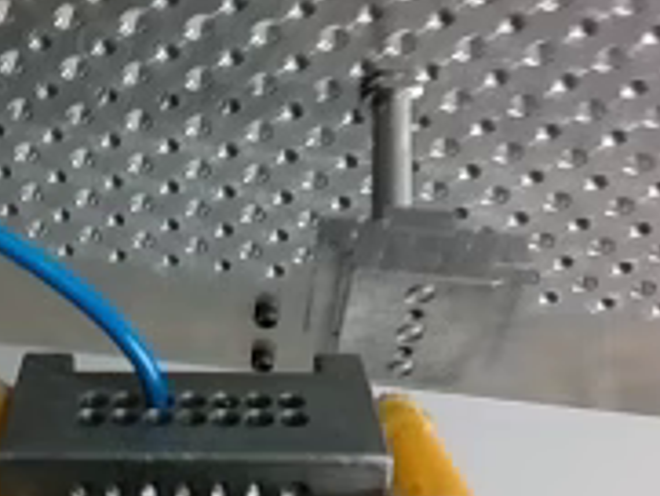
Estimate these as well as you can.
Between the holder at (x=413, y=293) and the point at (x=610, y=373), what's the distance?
Estimated: 232 mm.
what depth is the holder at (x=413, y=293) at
Maybe 243 mm.
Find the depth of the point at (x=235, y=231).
Roughly 398 mm from the viewpoint.
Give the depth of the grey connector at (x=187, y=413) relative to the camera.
118 mm, roughly.
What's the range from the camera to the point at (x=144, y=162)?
About 378 mm.
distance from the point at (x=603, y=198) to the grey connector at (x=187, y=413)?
They're about 285 mm apart.
